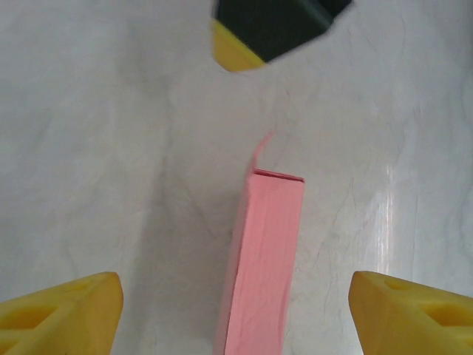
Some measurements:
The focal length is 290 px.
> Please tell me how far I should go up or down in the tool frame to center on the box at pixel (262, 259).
5.7 cm down
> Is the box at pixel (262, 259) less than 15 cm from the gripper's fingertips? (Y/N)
Y
